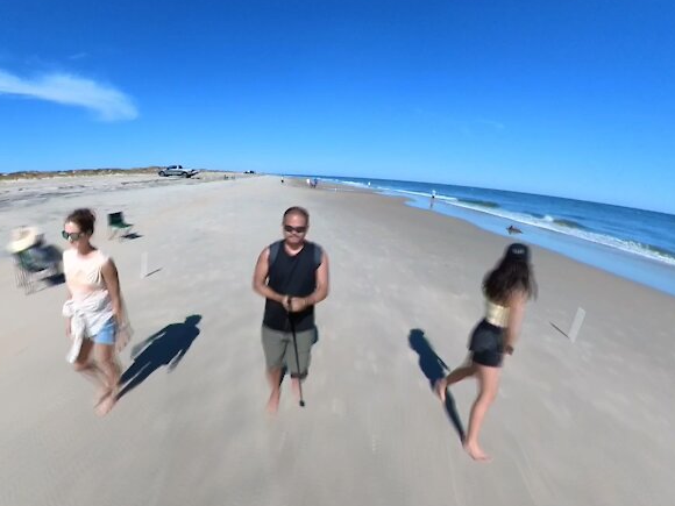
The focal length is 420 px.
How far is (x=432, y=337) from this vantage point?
24.5 ft

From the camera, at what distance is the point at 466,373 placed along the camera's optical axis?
4859 millimetres

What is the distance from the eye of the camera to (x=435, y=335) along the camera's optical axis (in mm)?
7591

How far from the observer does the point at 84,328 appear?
3589 millimetres

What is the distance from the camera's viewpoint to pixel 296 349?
14.0ft

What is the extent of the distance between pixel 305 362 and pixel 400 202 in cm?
3652

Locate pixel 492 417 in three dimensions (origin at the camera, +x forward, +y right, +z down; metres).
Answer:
(5.36, 1.57, 1.86)

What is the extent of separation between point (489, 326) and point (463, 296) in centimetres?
602

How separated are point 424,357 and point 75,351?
4.80 metres

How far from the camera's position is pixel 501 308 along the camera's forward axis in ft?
14.5

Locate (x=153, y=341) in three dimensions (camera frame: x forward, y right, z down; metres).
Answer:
(5.61, -2.77, 1.32)

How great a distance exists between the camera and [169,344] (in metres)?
5.58

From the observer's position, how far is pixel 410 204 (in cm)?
4019

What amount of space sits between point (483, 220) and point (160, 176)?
2395 inches

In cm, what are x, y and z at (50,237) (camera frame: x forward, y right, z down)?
(1231, -1005, -52)

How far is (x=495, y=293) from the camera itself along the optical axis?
4373 millimetres
